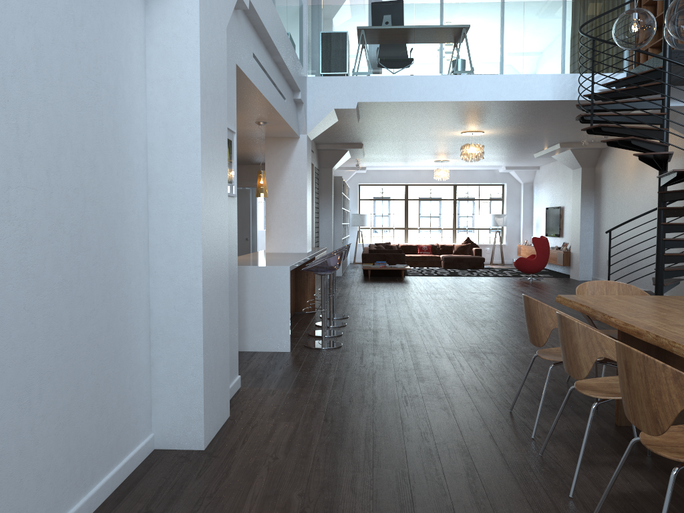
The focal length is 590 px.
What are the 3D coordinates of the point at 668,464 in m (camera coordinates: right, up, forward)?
(1.75, -1.11, 3.17)

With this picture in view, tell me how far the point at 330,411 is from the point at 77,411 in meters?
1.91

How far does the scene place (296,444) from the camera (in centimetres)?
345

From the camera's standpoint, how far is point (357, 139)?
12138 mm

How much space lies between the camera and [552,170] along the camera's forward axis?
1649cm

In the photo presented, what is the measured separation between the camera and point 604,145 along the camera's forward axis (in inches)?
494

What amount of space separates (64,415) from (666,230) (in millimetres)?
6944

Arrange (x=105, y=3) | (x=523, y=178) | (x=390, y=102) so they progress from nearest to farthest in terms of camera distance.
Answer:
1. (x=105, y=3)
2. (x=390, y=102)
3. (x=523, y=178)

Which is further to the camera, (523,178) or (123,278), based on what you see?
(523,178)

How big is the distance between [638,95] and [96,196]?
6.92 meters

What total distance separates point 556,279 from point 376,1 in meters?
7.30

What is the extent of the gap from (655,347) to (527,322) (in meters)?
0.80

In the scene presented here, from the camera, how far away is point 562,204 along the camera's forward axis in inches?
612

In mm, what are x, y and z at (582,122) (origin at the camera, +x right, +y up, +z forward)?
(3015, 1677, 7417)

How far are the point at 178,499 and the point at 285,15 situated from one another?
550 centimetres

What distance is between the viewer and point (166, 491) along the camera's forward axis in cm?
284

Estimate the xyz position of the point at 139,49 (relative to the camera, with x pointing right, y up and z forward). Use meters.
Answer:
(-1.08, 1.11, 3.17)

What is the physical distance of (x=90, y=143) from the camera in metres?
2.62

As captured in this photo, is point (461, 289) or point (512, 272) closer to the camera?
point (461, 289)

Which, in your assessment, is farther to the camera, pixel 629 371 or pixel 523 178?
pixel 523 178

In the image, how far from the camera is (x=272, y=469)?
3102 millimetres

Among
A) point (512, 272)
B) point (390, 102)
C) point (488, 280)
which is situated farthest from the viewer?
point (512, 272)

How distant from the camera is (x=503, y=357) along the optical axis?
224 inches
